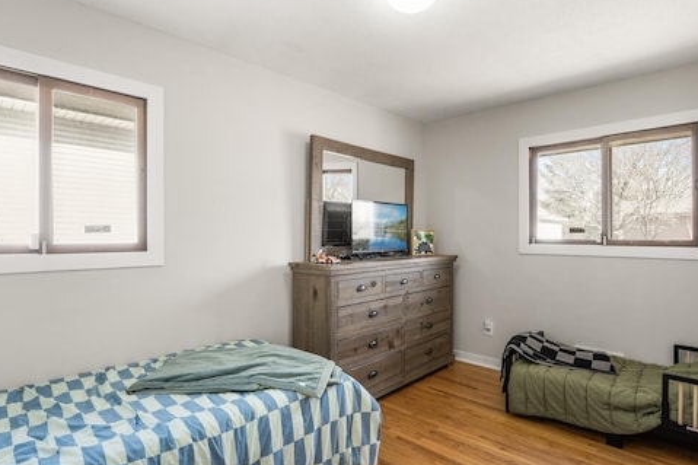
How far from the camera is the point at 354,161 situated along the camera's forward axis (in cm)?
349

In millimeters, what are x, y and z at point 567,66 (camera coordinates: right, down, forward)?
(1545, -1168, 2719)

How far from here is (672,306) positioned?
104 inches

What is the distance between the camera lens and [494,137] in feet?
12.1

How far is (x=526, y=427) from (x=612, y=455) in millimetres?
507

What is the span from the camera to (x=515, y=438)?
241 cm

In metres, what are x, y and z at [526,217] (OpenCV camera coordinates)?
(1.59, -0.13, 3.43)

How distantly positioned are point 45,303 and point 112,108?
108 cm

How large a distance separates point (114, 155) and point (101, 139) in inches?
3.9

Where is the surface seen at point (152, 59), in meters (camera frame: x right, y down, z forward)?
(-1.13, -1.01, 2.50)

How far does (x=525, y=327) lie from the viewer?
3425 millimetres

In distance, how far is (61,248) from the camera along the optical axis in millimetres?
2212

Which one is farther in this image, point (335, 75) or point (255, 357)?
point (335, 75)

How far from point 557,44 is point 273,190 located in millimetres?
2122

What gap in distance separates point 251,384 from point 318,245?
1.44 metres

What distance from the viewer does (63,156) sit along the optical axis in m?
2.24

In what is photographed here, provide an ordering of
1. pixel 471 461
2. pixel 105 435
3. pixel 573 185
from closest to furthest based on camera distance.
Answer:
pixel 105 435 → pixel 471 461 → pixel 573 185

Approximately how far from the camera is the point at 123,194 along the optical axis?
2.41m

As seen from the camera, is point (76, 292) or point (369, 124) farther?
point (369, 124)

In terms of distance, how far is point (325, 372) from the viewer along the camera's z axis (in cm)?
208

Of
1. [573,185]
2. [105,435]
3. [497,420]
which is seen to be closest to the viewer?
[105,435]

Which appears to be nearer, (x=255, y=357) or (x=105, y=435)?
(x=105, y=435)

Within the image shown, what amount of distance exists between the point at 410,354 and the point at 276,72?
2.46 m
